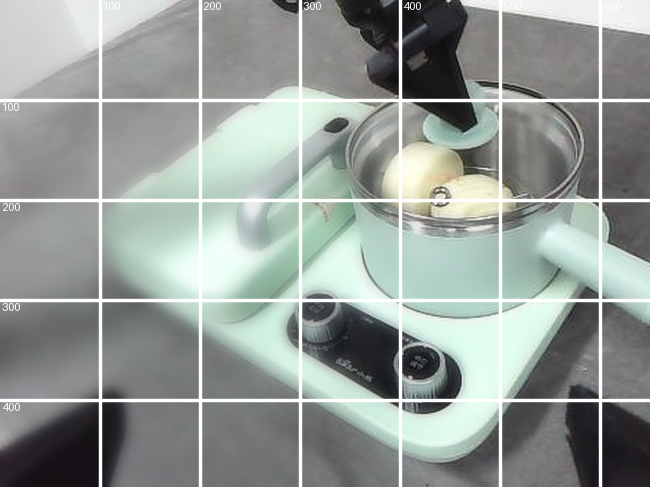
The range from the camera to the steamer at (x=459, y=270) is 39cm.
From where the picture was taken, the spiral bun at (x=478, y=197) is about 41cm away.
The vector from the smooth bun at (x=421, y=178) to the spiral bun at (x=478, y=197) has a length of 5cm.
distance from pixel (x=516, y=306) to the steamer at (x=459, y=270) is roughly 6cm
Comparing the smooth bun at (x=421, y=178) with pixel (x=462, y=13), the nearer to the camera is pixel (x=462, y=13).
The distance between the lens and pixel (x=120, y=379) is 51cm.
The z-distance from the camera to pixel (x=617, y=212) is 55cm.
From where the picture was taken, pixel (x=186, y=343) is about 52cm away.
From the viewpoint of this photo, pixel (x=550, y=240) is 39cm away.
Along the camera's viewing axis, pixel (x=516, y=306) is 43cm out.
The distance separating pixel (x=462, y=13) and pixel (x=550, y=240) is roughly 15cm.
